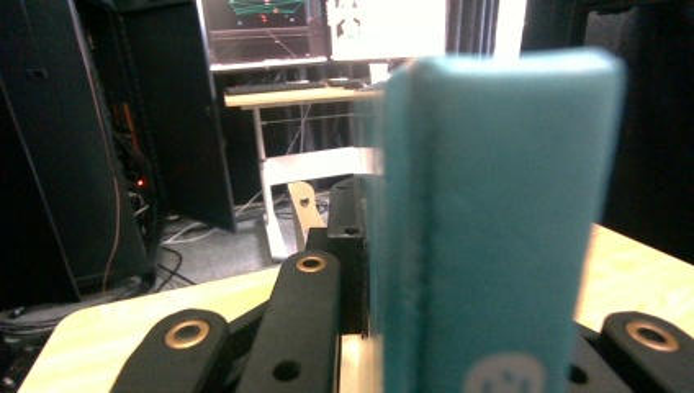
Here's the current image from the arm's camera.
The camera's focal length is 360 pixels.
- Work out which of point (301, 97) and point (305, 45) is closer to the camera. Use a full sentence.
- Of point (305, 45) and point (301, 97), the one nearer the lens is point (301, 97).
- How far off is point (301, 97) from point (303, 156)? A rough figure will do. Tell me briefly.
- The Euclidean distance from point (303, 156) to point (301, 97) measures 56 centimetres.
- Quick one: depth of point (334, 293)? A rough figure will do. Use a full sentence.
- In this image, the depth of point (334, 293) is roughly 7 centimetres.
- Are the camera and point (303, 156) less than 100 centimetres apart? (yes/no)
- no
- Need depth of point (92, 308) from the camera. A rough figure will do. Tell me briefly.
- The camera's distance to point (92, 308) comes out to 45 centimetres.
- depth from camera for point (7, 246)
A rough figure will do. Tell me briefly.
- Point (7, 246) lies at roughly 106 centimetres from the camera.
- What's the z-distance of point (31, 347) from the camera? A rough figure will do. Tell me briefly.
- Point (31, 347) is at a depth of 114 centimetres.
